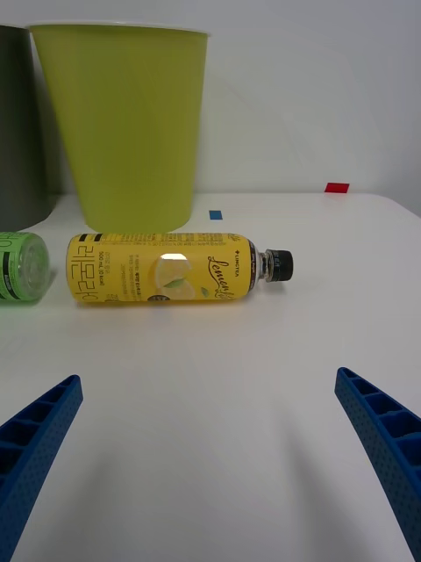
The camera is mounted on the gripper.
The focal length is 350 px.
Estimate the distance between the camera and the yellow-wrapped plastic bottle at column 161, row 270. about 29.9 centimeters
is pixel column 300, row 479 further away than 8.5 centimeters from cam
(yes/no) yes
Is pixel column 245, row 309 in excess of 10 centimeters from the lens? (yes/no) yes
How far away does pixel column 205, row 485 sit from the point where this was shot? about 19.4 centimeters
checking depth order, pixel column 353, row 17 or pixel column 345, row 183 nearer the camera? pixel column 353, row 17
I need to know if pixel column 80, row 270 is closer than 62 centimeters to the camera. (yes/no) yes
